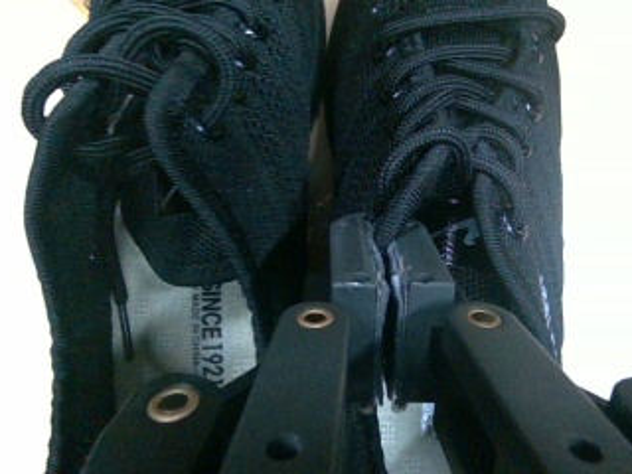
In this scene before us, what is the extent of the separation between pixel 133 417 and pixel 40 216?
7.2 cm

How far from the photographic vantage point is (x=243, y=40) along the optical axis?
0.128m

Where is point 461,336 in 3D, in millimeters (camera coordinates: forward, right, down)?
(69, 24, 16)

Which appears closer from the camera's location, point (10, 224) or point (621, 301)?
point (621, 301)

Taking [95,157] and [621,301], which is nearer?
[95,157]

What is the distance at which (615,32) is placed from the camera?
0.682 ft

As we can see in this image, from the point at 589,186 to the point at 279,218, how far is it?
6.32 inches

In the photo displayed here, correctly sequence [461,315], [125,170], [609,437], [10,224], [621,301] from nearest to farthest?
1. [609,437]
2. [461,315]
3. [125,170]
4. [621,301]
5. [10,224]

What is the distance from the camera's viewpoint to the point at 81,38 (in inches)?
4.35

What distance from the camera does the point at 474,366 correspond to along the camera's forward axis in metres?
0.062

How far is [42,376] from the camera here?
0.202 metres

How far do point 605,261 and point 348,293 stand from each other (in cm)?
17.2

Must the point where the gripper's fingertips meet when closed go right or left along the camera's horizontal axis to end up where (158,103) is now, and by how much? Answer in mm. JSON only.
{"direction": "left", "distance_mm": 49}

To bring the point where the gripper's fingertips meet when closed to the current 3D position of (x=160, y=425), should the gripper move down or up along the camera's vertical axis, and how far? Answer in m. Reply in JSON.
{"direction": "down", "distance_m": 0.017}

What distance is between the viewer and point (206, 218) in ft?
0.336

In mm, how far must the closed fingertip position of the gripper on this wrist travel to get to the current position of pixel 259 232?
32

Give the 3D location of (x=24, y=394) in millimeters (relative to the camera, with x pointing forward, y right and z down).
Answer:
(201, -134, 72)

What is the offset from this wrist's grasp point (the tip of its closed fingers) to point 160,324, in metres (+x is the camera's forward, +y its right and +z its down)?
(0.055, -0.074, 0.026)

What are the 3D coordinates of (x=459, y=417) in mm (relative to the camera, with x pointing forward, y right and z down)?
(71, 24, 30)

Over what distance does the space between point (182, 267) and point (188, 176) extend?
0.156 ft

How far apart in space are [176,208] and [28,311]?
125mm

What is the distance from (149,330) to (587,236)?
0.198 m

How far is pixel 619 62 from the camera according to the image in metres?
0.206

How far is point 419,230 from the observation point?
0.096m

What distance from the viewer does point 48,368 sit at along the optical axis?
0.664 ft

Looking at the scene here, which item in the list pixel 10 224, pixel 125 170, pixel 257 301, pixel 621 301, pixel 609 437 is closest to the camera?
pixel 609 437

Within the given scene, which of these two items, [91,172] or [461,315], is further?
[91,172]
